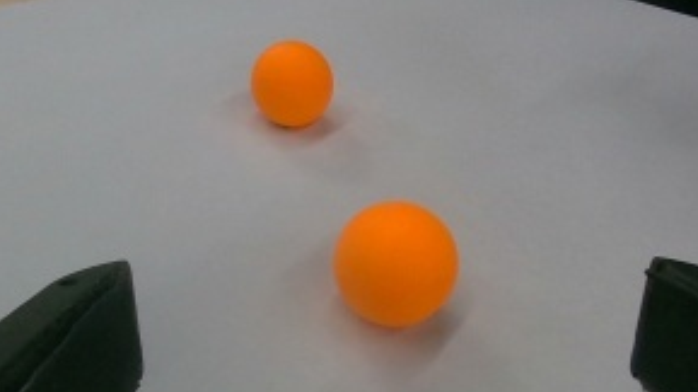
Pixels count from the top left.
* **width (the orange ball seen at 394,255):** 1.5 inches
